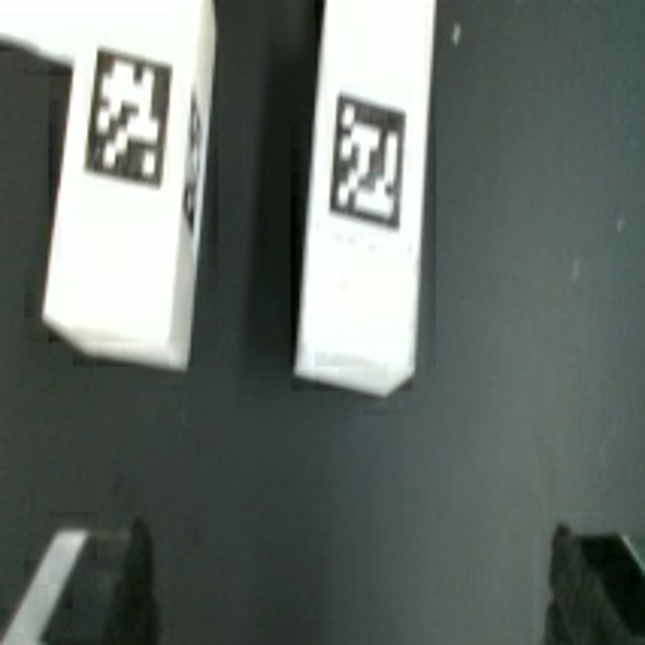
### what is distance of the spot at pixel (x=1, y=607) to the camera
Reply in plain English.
The distance between the lens and the spot at pixel (x=1, y=607) is 134 millimeters.

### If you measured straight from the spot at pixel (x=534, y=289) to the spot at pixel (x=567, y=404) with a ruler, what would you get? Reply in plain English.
From the spot at pixel (x=534, y=289) to the spot at pixel (x=567, y=404) it is 24 millimeters.

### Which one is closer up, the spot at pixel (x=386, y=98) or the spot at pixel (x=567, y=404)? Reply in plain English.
Depth-wise, of the spot at pixel (x=386, y=98) and the spot at pixel (x=567, y=404), the nearer is the spot at pixel (x=386, y=98).

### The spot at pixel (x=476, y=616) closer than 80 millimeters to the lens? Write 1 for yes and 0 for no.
0

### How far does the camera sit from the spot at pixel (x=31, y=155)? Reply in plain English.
The spot at pixel (x=31, y=155) lies at roughly 140 millimeters from the camera.

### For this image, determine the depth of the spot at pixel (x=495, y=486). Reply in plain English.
The spot at pixel (x=495, y=486) lies at roughly 153 millimeters from the camera.

